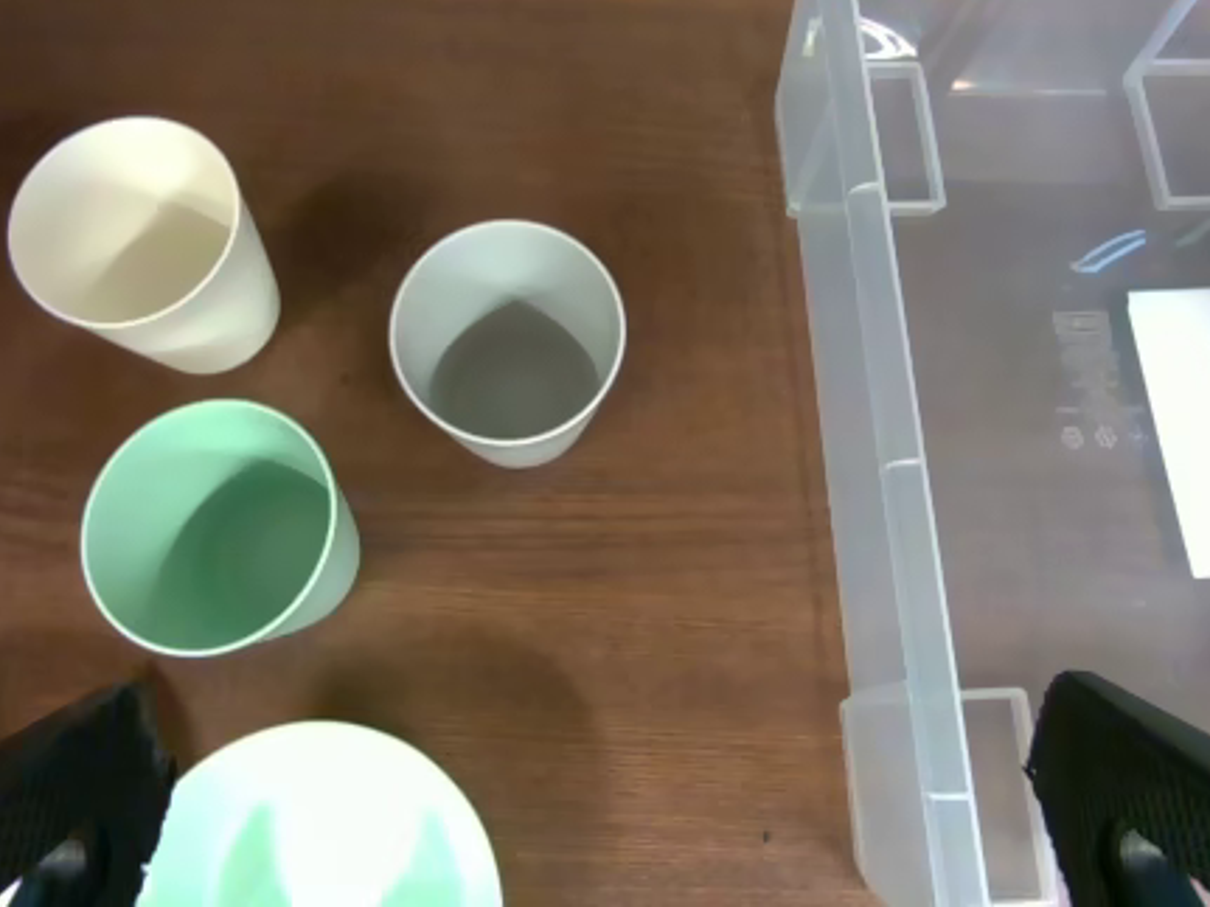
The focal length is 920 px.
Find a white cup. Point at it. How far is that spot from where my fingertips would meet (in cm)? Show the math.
Where the fingertips would meet: pixel (601, 726), depth ≈ 9.5 cm
White cup: pixel (136, 248), depth ≈ 35.3 cm
Ahead = object depth − fingertip depth = 35.3 − 9.5 = 25.8 cm
Right of the fingertips ≈ -18.4 cm
Down from the fingertips ≈ -9.4 cm
Straight-line distance = √(ahead² + right² + down²) = √(25.8² + (-18.4)² + (-9.4)²) = 33.1 cm
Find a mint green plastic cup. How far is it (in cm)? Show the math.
Position in the image: (217, 515)
Edge pixels: (90, 592), (329, 473)
Apparent size = √((329 − 90)² + (592 − 473)²) = 267 px
Real size ≈ 9.3 cm
Distance from the camera = focal length × real size ÷ apparent size = 920 × 9.3 ÷ 267 = 32.0 cm
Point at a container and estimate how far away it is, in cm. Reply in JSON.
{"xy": [1132, 96], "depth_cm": 43.1}
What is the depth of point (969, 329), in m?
0.39
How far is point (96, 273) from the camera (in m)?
0.34
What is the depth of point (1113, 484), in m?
0.38
